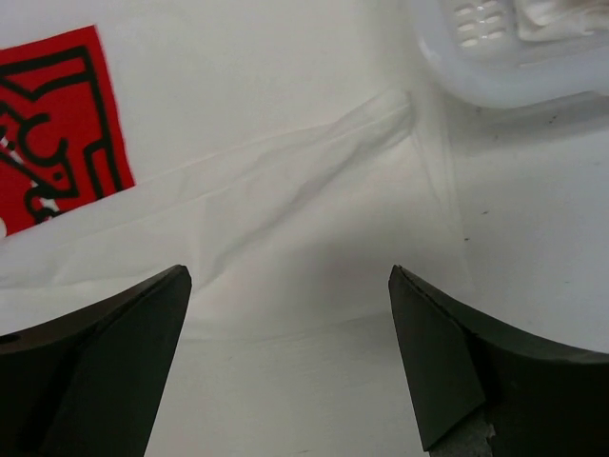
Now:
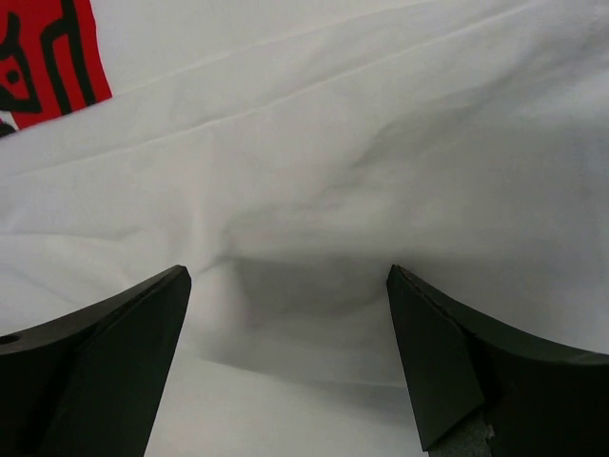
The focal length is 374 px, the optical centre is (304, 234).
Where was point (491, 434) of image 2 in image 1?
on the gripper
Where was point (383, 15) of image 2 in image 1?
[286, 272]
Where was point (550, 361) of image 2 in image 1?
on the gripper
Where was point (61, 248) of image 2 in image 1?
hidden
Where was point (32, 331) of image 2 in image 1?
on the gripper
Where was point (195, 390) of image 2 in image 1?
out of view
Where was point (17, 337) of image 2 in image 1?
on the gripper
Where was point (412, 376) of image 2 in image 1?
on the gripper
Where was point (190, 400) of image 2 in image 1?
out of view
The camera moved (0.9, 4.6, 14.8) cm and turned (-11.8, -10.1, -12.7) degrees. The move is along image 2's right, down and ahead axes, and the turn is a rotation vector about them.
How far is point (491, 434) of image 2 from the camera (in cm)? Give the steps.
Same point in image 1: it moves with the camera, so can't triangulate
Estimated depth ~ 7.2 cm
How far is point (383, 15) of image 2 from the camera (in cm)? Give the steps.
Same point in image 1: (286, 272)
Lens distortion: small
With the camera's turn undone = (286, 272) rotated by (11.8, 10.1, 12.7) degrees = (353, 198)
Parallax in y = 198 - 15 = 183 px
Pixels from centre = 198 - 234 = -36 px
Depth = (focal length * move down - pixels from centre * move ahead) / parallax = (374 * 4.6 - (-36) * 14.8) / 183 = (1720.4 - (-532.8)) / 183 = 2253.2 / 183 = 12.3 cm
